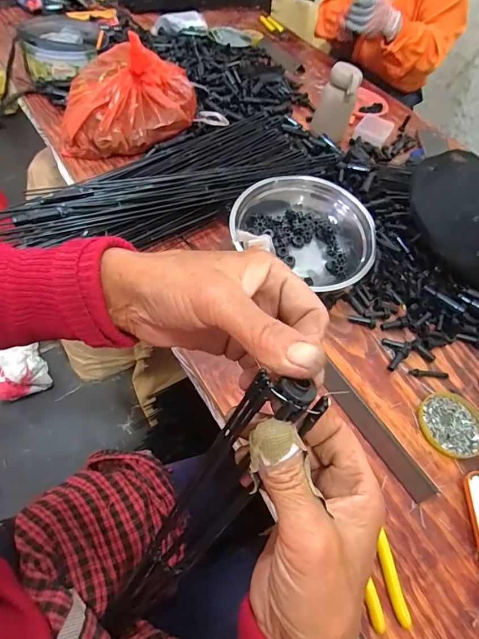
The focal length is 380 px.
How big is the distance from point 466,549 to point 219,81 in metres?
0.978

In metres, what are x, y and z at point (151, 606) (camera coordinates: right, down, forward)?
(-0.119, 0.388, 0.518)

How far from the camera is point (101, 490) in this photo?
0.558 m

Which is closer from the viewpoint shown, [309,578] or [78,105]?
[309,578]

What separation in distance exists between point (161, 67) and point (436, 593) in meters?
0.898

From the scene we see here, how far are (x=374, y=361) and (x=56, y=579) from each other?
47.3cm

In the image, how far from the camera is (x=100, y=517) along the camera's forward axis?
1.687ft

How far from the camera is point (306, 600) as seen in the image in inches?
6.75

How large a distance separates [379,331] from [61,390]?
1037mm

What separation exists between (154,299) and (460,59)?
2072mm

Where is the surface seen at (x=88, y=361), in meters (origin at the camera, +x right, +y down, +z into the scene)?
(-0.477, 0.133, 1.213)

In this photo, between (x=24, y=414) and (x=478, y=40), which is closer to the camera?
(x=24, y=414)

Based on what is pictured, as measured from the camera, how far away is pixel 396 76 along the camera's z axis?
50.26 inches

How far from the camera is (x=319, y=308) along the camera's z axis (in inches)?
8.28

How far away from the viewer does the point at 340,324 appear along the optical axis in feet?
1.870

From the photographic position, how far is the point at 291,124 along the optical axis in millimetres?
871

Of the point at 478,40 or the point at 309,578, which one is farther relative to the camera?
the point at 478,40

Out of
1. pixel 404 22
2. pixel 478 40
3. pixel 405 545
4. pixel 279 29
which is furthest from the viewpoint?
pixel 478 40

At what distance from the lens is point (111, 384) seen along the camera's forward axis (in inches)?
49.59

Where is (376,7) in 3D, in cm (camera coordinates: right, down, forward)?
(39.9, -90.7, 111.5)

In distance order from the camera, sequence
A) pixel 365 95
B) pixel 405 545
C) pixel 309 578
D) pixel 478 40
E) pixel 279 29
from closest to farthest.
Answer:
pixel 309 578 → pixel 405 545 → pixel 365 95 → pixel 279 29 → pixel 478 40

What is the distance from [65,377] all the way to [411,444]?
1.098m

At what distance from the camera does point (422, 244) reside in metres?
0.649
